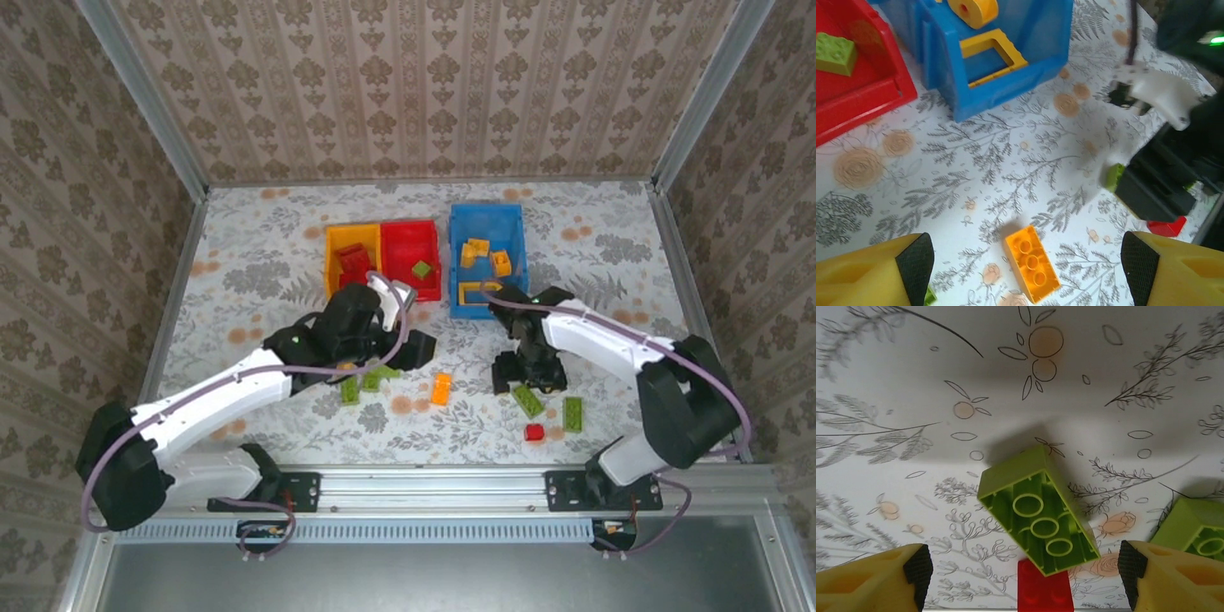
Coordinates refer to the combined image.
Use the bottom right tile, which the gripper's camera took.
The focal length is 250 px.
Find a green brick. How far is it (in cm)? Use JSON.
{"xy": [1039, 509], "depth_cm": 10.7}
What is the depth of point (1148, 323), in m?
0.088
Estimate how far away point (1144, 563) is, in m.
0.076
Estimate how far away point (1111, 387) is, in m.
0.101
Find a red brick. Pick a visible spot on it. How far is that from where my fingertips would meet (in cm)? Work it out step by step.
Where the fingertips would meet: pixel (1025, 553), depth ≈ 9.3 cm
Red brick: pixel (1044, 593), depth ≈ 14.1 cm
Forward = object depth − fingertip depth = 14.1 − 9.3 = 4.8 cm
Right of the fingertips ≈ 1.1 cm
Down from the fingertips ≈ 4.1 cm
Distance = √(forward² + right² + down²) = √(4.8² + 1.1² + 4.1²) = 6.4 cm
